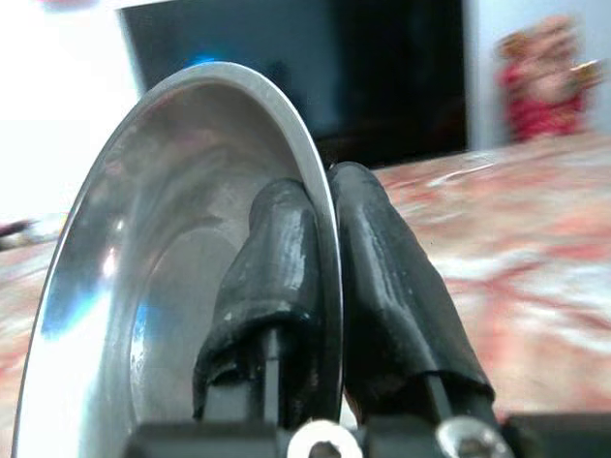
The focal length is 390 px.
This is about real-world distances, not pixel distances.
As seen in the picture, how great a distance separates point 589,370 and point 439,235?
0.27 meters

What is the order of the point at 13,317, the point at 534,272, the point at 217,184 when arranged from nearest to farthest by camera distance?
the point at 217,184, the point at 534,272, the point at 13,317

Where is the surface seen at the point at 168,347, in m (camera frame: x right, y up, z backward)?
(-0.059, -0.051, -0.167)

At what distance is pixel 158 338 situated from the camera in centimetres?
17.2

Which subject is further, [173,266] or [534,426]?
[173,266]

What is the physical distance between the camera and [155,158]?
17.9 centimetres

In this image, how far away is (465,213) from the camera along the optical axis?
0.58m

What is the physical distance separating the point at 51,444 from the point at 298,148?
167mm

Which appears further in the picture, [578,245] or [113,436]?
[578,245]

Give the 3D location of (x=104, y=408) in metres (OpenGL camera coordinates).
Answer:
(-0.090, -0.080, -0.172)

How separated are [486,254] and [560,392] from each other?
215 millimetres

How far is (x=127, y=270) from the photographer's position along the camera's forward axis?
19.2 cm

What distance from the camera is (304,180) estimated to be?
0.08 metres

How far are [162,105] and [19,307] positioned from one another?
547mm

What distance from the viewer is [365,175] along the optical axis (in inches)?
3.38

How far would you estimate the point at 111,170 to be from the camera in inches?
7.35

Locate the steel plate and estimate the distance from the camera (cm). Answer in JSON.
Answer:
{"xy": [163, 287], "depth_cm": 17.8}

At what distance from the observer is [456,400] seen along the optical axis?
0.220ft
